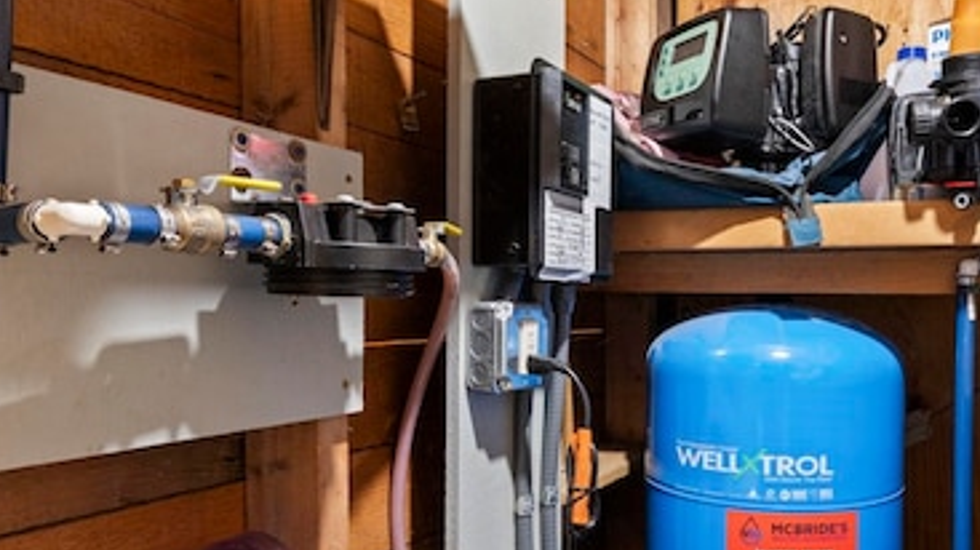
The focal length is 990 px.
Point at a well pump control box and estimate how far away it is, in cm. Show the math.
Pixel: (543, 174)
Edge pixels: (535, 62), (551, 281)
Size in pixels = sqrt((551 - 535)^2 + (281 - 62)^2) = 220 px
True size: about 29.1 cm
Distance = focal length * true size / size in pixels = 990 * 29.1 / 220 = 130.9 cm
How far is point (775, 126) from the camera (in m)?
1.53
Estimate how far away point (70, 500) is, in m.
0.99
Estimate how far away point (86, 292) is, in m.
0.89
